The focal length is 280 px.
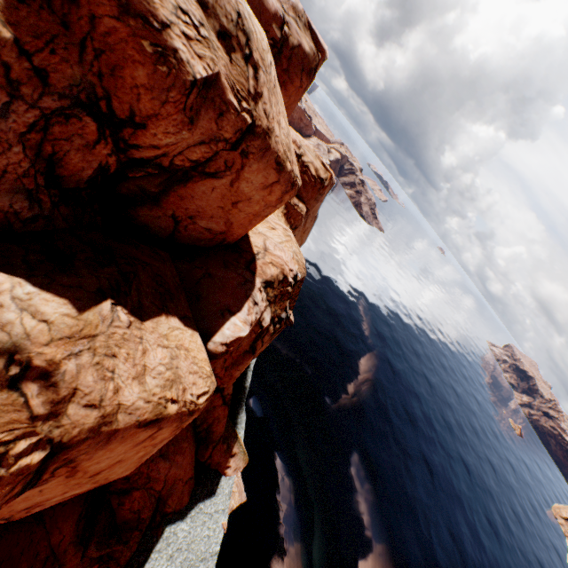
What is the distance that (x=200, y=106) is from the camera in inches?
475

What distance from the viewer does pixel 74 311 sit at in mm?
9891

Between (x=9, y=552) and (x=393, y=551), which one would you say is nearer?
(x=9, y=552)

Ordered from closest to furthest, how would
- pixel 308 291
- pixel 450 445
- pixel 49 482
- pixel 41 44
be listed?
pixel 41 44
pixel 49 482
pixel 308 291
pixel 450 445

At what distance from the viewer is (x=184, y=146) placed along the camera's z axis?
12.9 metres

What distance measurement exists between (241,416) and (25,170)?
29666 mm

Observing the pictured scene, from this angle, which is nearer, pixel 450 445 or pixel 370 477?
pixel 370 477

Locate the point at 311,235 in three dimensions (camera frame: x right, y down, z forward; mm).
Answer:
(7327, -13093, 76875)

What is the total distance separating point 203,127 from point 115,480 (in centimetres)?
2066

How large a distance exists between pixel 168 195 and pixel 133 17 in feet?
26.8

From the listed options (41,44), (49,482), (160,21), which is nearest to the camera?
(41,44)

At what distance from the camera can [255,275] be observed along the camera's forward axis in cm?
2303

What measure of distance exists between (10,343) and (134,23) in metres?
10.7

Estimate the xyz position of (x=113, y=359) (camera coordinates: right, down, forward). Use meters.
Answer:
(-6.67, 2.96, 11.09)

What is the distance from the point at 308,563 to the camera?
28.6 metres

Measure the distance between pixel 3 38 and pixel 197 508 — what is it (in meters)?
29.6

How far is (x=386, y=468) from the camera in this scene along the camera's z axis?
149 feet

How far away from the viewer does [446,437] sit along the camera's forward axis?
221 ft

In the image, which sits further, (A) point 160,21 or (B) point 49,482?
(B) point 49,482

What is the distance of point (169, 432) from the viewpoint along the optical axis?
49.0 ft

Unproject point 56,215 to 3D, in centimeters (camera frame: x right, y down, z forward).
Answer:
(-890, -269, 1111)

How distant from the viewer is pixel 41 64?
859 cm

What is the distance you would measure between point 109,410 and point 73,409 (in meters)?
1.34
